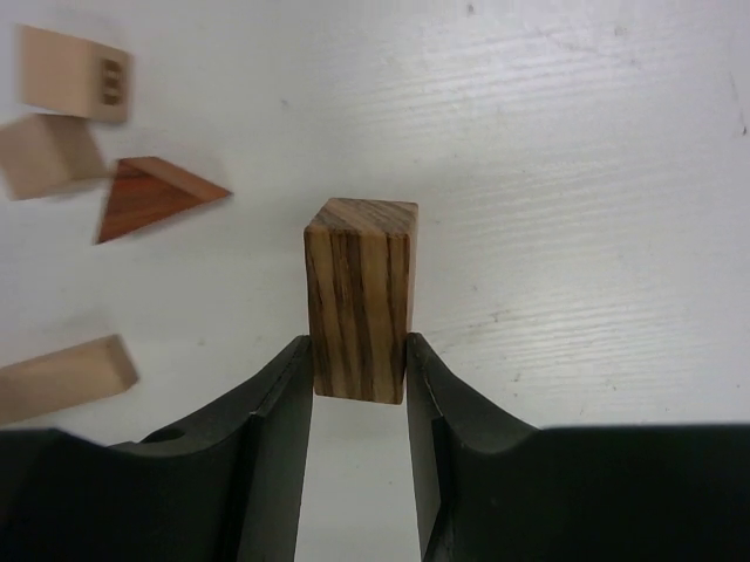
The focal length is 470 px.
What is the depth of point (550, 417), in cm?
23.7
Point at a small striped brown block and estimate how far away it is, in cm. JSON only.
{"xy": [360, 240], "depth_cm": 12.8}
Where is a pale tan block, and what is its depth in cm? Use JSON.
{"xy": [76, 76], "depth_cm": 18.2}
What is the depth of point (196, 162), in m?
0.22
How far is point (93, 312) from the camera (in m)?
0.25
